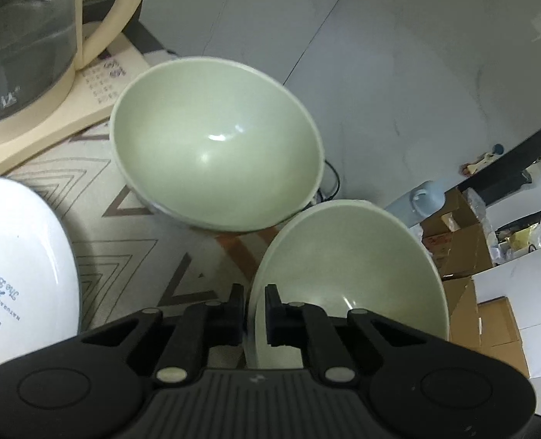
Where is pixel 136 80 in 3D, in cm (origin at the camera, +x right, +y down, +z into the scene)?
(-8.9, -9.5, 16.2)

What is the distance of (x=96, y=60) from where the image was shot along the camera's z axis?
212mm

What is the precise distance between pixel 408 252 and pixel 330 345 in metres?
0.141

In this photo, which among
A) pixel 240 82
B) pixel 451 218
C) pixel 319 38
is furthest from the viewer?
pixel 451 218

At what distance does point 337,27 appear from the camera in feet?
2.057

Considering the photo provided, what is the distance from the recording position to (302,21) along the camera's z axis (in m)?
0.590

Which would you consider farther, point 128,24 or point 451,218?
point 451,218

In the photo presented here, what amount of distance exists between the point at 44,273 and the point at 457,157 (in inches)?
31.28

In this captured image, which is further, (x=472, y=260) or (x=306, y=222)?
(x=472, y=260)

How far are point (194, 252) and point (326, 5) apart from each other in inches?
27.86

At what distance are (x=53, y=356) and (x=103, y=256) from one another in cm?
13.9

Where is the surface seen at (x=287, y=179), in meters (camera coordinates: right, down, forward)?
(0.013, -0.030, 0.212)

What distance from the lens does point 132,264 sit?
18.4cm

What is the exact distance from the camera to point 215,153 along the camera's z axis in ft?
0.789

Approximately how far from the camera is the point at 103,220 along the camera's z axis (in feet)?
0.613

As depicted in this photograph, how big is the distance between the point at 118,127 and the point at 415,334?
0.182 meters

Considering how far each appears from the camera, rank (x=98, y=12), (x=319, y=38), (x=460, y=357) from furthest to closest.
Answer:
(x=319, y=38) → (x=98, y=12) → (x=460, y=357)

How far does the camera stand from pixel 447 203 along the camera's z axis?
38.08 inches

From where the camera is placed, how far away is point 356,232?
19.5cm

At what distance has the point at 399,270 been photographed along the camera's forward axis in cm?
19.4

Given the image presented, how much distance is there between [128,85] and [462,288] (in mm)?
887

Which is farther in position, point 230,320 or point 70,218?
point 70,218

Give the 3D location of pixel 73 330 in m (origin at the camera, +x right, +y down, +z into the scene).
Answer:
(-0.118, 0.067, 0.133)
